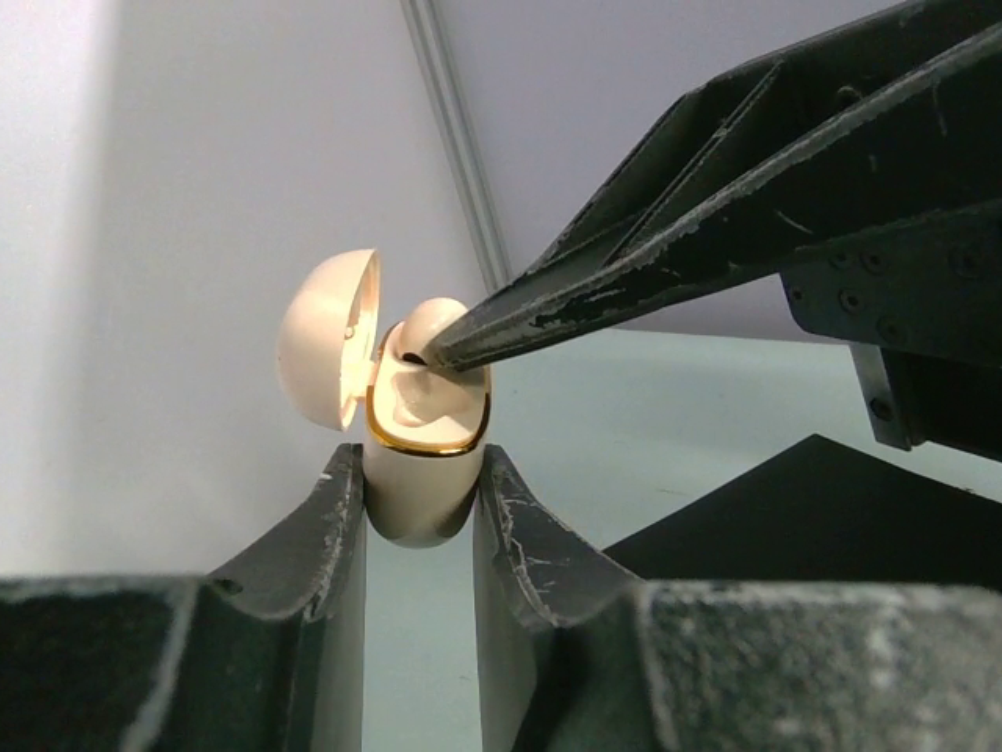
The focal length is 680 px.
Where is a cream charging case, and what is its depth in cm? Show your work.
Position in the image: (426, 406)
Edge pixels: (318, 265), (472, 496)
Size in pixels = sqrt((472 - 318)**2 + (496 - 265)**2) = 278 px
True size ~ 5.1 cm
Depth = focal length * true size / size in pixels = 680 * 5.1 / 278 = 12.5 cm
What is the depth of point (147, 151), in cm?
55.3
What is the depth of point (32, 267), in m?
0.492
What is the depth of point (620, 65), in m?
0.694
